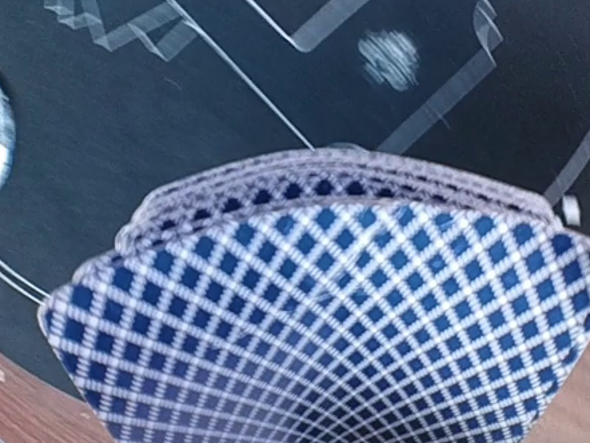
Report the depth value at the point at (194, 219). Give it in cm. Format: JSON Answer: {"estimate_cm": 5.0}
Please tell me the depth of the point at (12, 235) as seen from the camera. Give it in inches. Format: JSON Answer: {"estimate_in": 7.1}
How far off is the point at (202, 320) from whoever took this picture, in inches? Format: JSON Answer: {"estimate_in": 2.1}
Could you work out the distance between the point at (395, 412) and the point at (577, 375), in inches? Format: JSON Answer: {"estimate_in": 6.6}
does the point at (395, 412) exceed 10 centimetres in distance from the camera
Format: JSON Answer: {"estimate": false}
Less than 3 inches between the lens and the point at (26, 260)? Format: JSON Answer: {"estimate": false}
